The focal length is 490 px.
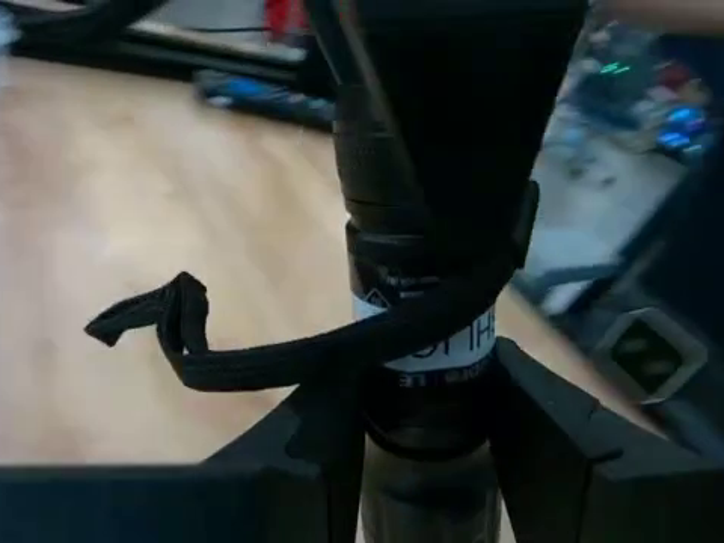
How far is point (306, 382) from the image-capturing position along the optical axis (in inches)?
3.21

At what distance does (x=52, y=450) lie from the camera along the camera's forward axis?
0.172 meters

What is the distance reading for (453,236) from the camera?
72 mm

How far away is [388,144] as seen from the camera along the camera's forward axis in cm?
6.6

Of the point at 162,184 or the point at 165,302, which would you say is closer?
the point at 165,302

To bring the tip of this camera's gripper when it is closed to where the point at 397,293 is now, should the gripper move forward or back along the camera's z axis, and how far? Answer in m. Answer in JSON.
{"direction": "back", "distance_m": 0.030}

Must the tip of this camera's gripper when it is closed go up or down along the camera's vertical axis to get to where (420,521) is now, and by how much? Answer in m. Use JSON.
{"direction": "down", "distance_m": 0.028}

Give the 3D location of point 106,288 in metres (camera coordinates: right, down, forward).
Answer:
(-0.125, 0.009, 0.242)

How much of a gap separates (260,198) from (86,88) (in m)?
0.213

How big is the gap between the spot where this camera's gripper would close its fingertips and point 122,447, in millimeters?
132

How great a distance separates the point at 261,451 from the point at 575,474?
0.039 metres

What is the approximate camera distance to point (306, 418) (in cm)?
7.0

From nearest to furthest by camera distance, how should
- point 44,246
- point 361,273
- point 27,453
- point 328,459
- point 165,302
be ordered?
point 328,459 < point 361,273 < point 165,302 < point 27,453 < point 44,246

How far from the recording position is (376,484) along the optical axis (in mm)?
94

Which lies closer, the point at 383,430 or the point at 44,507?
the point at 44,507

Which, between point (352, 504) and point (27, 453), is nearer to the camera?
point (352, 504)

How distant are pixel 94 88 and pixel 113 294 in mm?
296

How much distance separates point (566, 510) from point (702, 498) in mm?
26

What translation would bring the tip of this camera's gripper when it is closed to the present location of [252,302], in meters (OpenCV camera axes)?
(-0.074, -0.003, 0.160)

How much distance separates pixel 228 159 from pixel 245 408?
0.254 metres

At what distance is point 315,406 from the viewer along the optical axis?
73mm

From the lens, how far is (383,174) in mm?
69

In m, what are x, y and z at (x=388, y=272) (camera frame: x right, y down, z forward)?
(0.004, 0.000, 0.077)

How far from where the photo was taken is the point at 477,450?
9.1 centimetres

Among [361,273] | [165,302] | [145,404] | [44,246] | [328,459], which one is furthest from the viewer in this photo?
[44,246]

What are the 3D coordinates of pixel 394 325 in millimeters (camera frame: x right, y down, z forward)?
(5, 8, 77)
